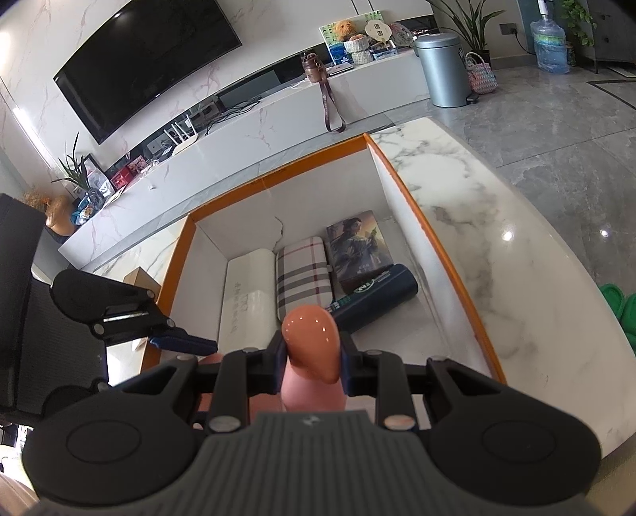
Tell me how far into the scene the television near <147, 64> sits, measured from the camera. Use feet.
The z-distance from the camera to the television near <147, 64> is 4.1 ft.

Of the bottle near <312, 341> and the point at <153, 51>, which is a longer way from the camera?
Depth comparison of the bottle near <312, 341> and the point at <153, 51>: the farther is the point at <153, 51>.

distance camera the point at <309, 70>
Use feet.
By my estimate, the point at <309, 70> is 4.6 ft from the camera.

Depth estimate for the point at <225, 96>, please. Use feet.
By my estimate, the point at <225, 96> is 5.4 ft from the camera.

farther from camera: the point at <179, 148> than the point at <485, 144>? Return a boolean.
True

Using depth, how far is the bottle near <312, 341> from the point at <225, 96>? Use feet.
The distance from the bottle near <312, 341> to the point at <225, 96> is 6.5 ft.

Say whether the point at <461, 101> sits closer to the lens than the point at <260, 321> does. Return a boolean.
False

